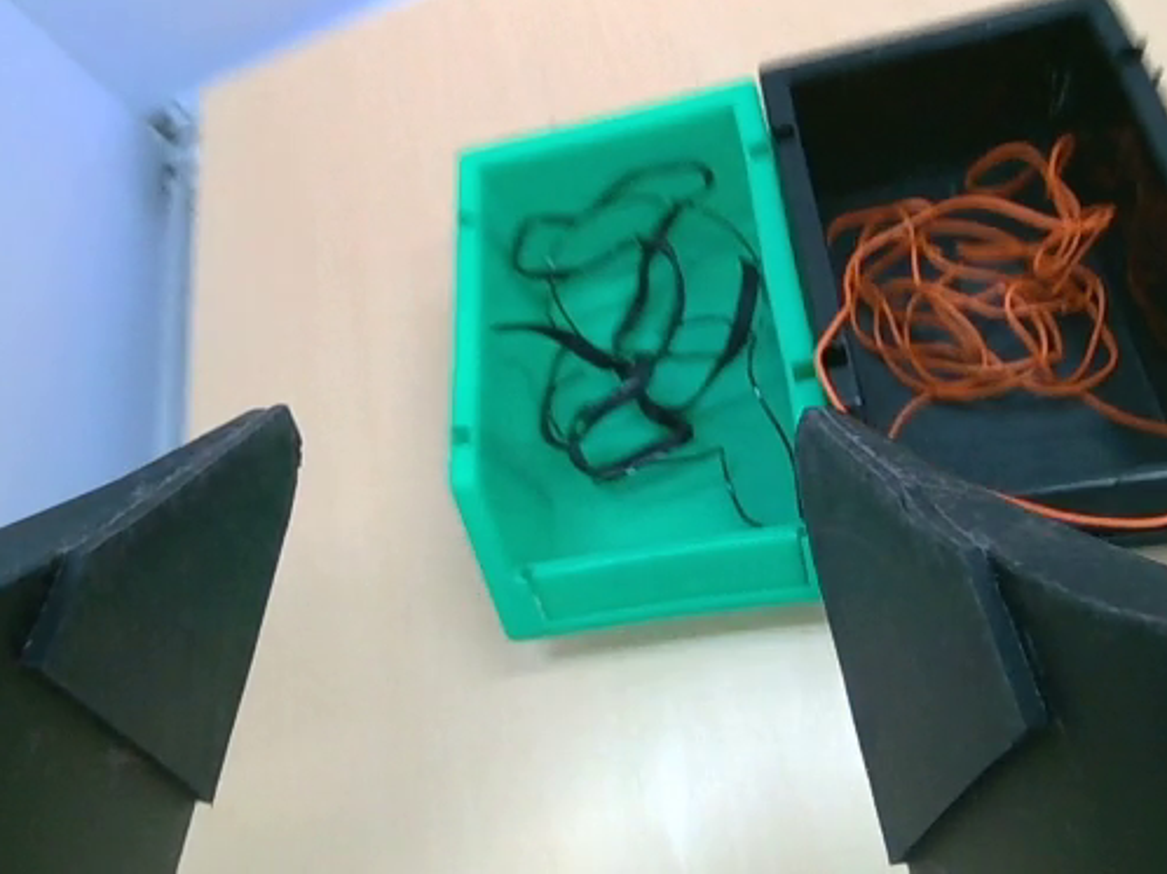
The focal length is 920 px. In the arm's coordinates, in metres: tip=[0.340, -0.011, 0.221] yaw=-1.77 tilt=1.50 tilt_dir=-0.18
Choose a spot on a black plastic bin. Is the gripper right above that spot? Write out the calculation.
Black plastic bin: at (879, 123)
Going straight down, the gripper lands at: (770, 697)
Error right in the picture ≈ 0.077 m
Error up in the picture ≈ 0.186 m
Picture right, in the arm's axes = (cos(yaw), sin(yaw)) = (cos(-1.77), sin(-1.77)) = (-0.198, -0.980)
Picture up, in the arm's axes = (-sin(yaw), cos(yaw)) = (0.980, -0.198)
Move = error right × picture right + error up × picture up = 0.077 × (-0.198, -0.980) + 0.186 × (0.980, -0.198) = (0.167, -0.112) m
New position = tip + move = (0.340, -0.011) + (0.167, -0.112) = (0.507, -0.123) m
Distance to move = √(0.167² + (-0.112)²) = 0.201 m
Lined up (within 0.02 m)? 0.201 ≥ 0.02, so no
